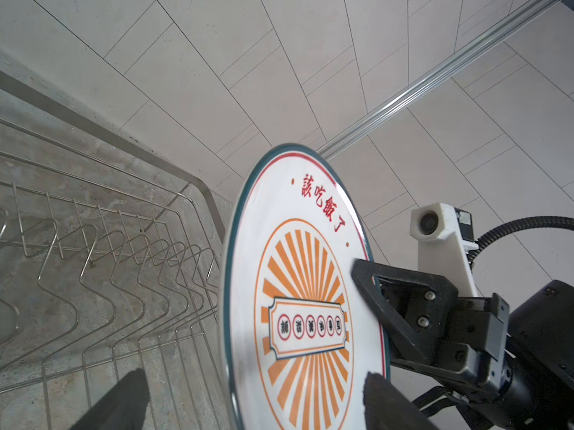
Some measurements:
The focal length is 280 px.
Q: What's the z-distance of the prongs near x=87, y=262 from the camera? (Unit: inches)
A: Roughly 11.2 in
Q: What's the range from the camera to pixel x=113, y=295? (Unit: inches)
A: Roughly 11.6 in
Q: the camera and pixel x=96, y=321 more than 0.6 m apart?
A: No
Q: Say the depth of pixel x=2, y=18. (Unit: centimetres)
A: Roughly 33.6 cm
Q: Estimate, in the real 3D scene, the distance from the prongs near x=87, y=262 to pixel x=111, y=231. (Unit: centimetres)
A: Roughly 5.2 cm
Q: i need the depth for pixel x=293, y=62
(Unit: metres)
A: Roughly 0.586 m
